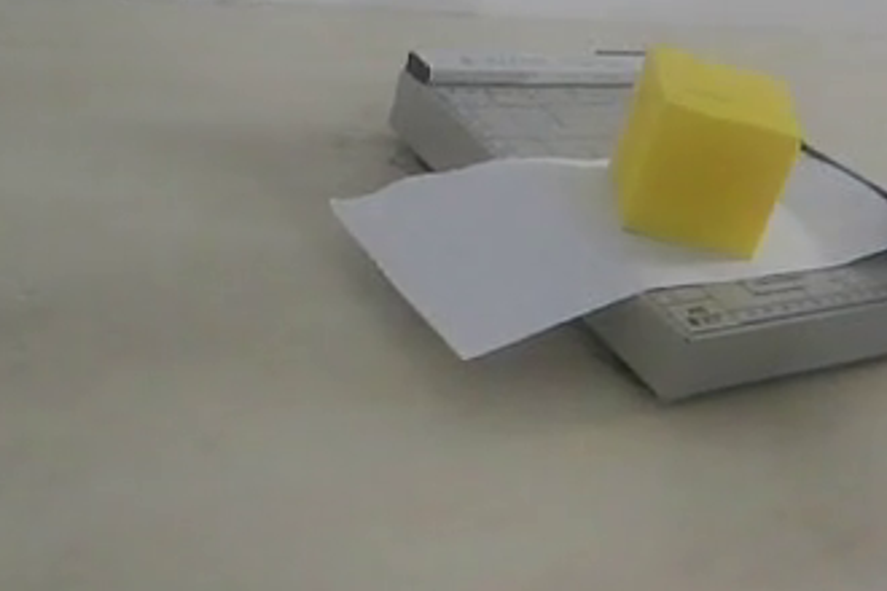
Q1. Give an estimate of the distance between the cube seen at <708, 151> and the paper seen at <503, 251>. Tell me briefly.
A1. They're about 3.7 in apart.

Q2. Width of the cube please. Tell me briefly.
A2. Just about 2.8 in.

Q3. Estimate the camera's range to the paper. Tell me briefly.
A3. Its depth is about 20.5 in.

